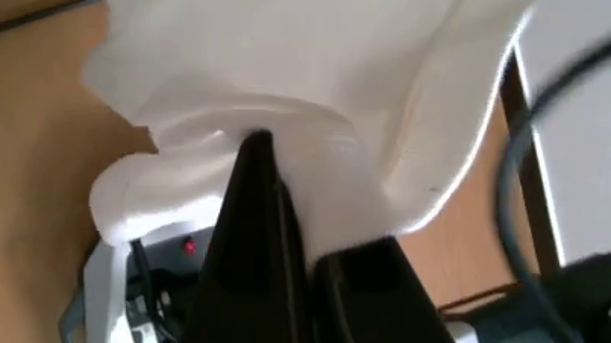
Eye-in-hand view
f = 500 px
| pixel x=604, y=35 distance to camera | 4.3 ft |
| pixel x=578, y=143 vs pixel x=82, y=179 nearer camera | pixel x=82, y=179 |
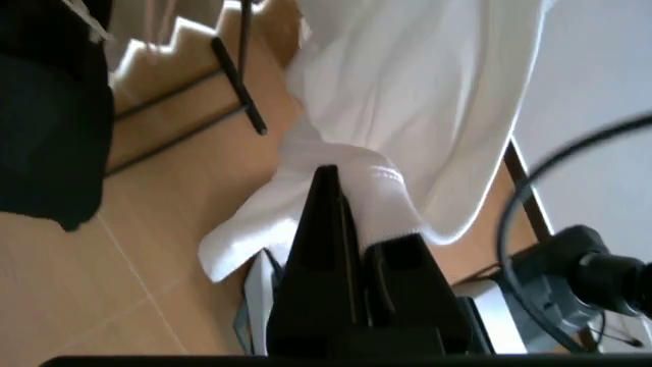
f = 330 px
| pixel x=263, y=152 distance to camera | 4.4 ft |
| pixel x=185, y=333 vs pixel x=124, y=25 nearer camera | pixel x=124, y=25 |
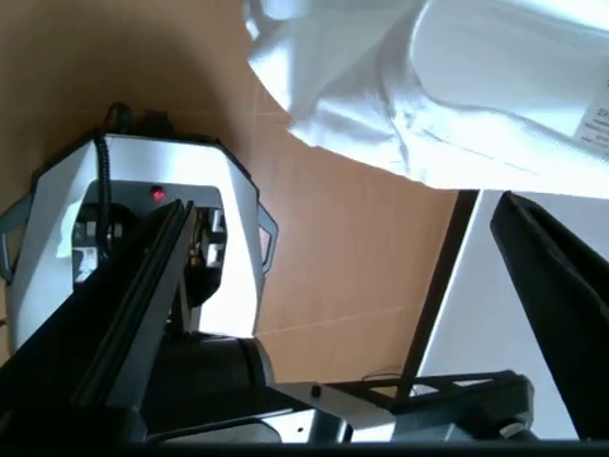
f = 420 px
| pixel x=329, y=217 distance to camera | 4.7 ft |
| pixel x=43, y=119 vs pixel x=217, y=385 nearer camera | pixel x=217, y=385 |
